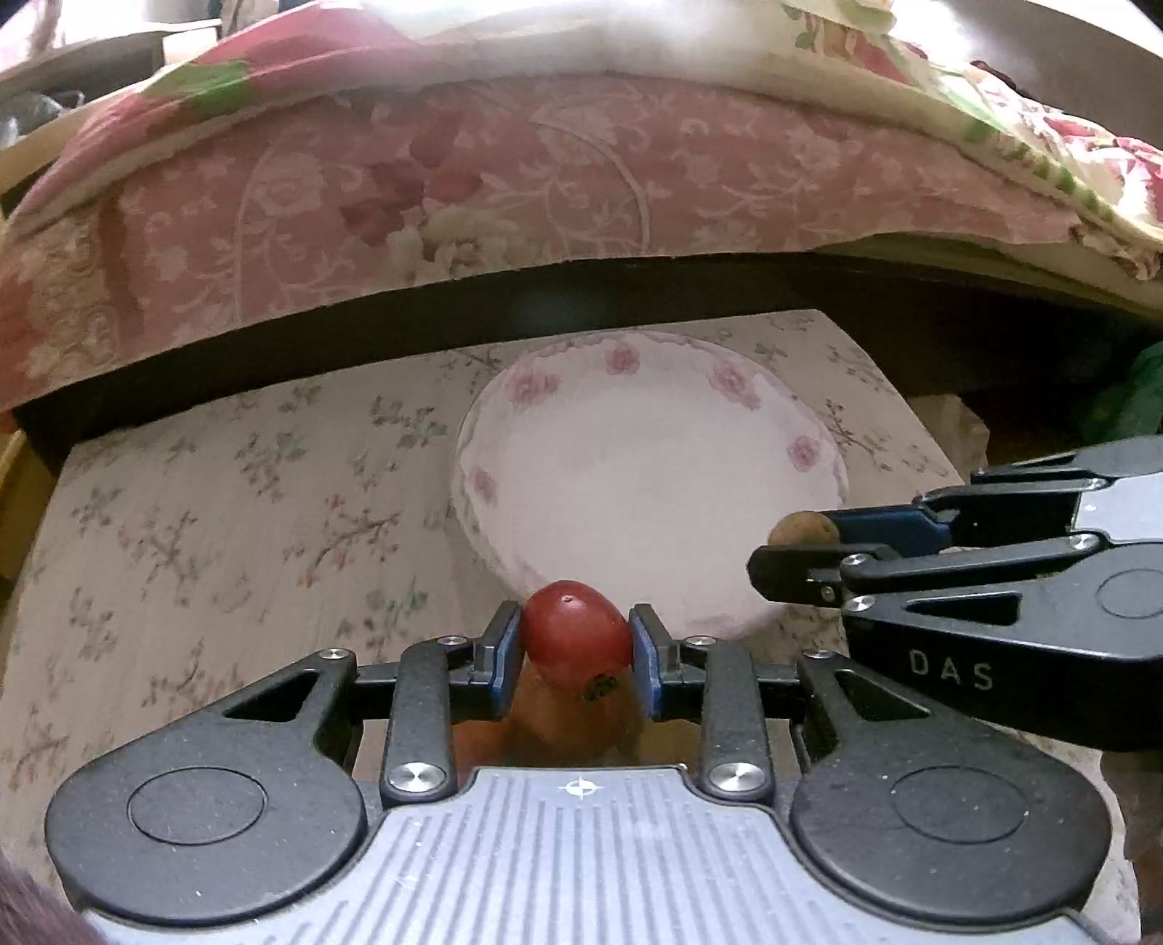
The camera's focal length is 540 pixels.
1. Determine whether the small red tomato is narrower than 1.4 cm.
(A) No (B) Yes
A
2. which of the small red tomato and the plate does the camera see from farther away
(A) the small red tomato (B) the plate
B
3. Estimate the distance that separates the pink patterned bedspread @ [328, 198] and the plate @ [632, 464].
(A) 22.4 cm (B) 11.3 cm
A
